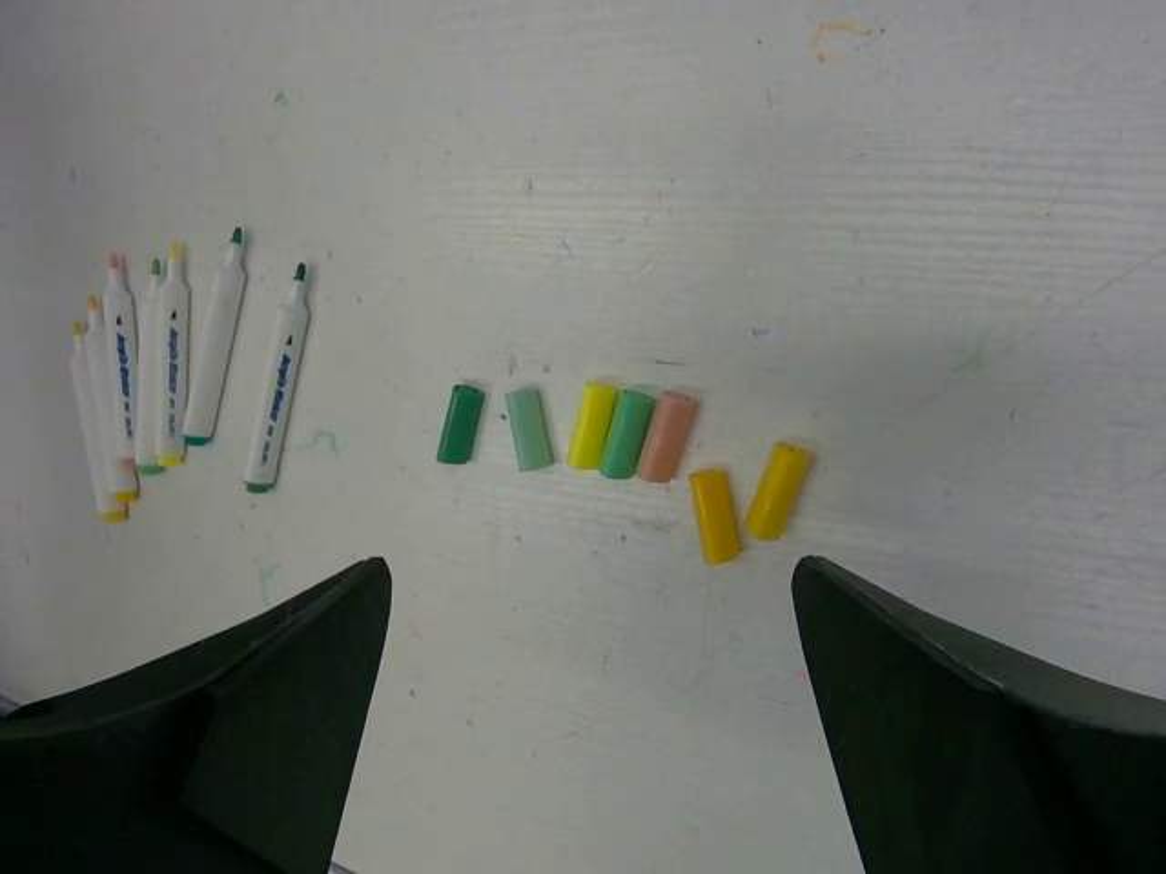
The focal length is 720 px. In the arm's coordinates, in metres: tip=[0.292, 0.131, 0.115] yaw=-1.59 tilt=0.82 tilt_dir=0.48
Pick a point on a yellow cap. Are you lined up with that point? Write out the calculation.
Yellow cap: pixel (787, 468)
Spot straight below the gripper: (735, 452)
Offset right in the picture ≈ 0.019 m
Offset up in the picture ≈ -0.003 m
Picture right, in the arm's axes = (cos(yaw), sin(yaw)) = (cos(-1.59), sin(-1.59)) = (-0.019, -1.000)
Picture up, in the arm's axes = (-sin(yaw), cos(yaw)) = (1.000, -0.019)
Move = offset right × picture right + offset up × picture up = 0.019 × (-0.019, -1.000) + (-0.003) × (1.000, -0.019) = (-0.003, -0.019) m
New position = tip + move = (0.292, 0.131) + (-0.003, -0.019) = (0.289, 0.112) m
Distance to move = √((-0.003)² + (-0.019)²) = 0.019 m
Lined up (within 0.02 m)? 0.019 < 0.02, so yes
